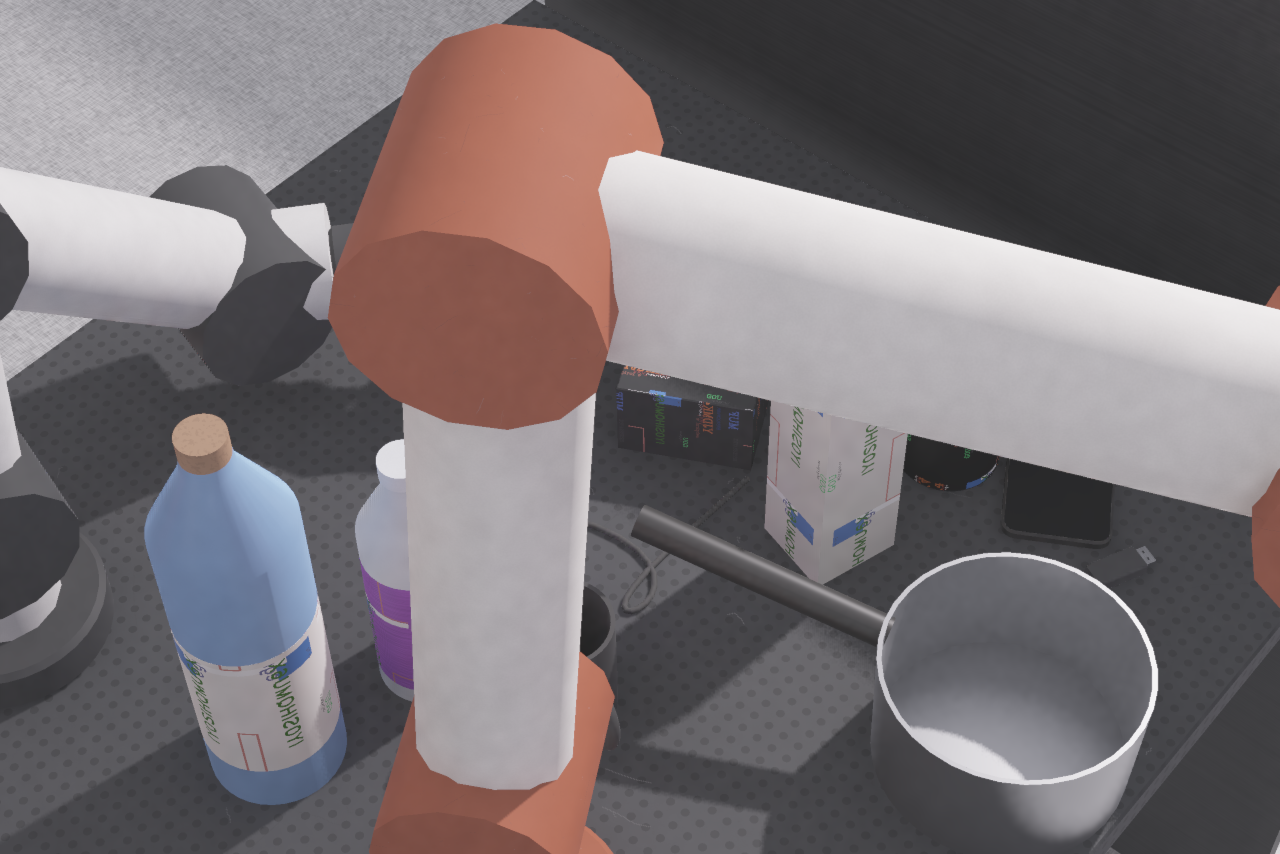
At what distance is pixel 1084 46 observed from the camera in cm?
154.8

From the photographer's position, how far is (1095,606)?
1399mm

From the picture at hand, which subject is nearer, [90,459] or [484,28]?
[484,28]

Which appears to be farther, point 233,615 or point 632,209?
point 233,615

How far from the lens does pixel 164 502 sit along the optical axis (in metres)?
1.222

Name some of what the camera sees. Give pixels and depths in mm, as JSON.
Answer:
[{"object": "pot", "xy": [980, 689], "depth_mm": 1445}]

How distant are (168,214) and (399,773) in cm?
44.5

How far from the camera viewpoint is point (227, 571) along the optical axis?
48.01 inches

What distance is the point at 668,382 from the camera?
5.049ft

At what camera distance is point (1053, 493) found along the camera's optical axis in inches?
60.79

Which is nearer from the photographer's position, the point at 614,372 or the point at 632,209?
the point at 632,209

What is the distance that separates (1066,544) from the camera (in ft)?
4.995

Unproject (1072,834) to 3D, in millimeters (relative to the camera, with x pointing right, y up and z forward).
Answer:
(265, -250, 1356)

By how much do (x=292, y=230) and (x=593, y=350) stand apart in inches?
28.47

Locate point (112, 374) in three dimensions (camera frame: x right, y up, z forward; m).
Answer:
(-0.390, 0.039, 1.638)

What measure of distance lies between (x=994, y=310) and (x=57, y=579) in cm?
76.3

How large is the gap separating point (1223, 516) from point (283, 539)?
677mm

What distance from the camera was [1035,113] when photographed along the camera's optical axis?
162.1 centimetres
